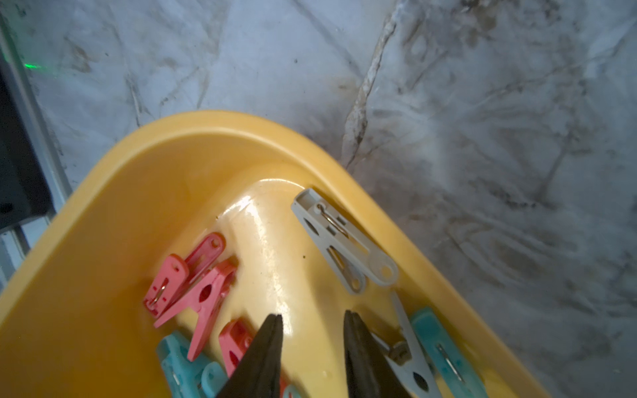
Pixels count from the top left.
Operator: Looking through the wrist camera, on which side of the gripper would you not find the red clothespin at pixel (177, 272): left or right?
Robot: right
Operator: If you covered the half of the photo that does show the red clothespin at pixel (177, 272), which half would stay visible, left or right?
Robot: right
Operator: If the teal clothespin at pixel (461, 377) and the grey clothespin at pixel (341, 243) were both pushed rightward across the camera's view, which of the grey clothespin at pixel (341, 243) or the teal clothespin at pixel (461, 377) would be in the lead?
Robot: the teal clothespin
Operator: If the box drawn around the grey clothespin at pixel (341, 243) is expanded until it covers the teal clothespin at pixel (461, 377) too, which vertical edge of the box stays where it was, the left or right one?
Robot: left
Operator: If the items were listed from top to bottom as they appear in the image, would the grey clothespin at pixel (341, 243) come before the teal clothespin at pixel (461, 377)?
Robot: yes
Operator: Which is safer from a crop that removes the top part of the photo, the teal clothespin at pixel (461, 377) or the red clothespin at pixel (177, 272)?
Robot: the teal clothespin
